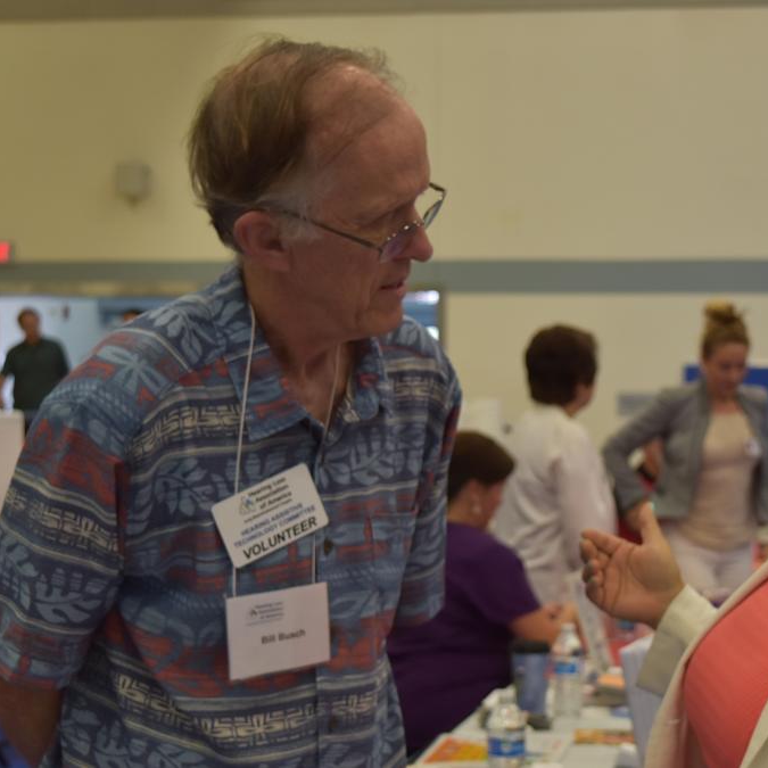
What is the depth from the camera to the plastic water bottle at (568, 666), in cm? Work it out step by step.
Opposite edges: (568, 624), (568, 719)
Actual span across the view: about 25.2 cm
Apparent span = 719 - 624 = 95 px
Focal length: about 1190 px
Distance from the camera = focal length * actual span / apparent span = 1190 * 25.2 / 95 = 315.7 cm
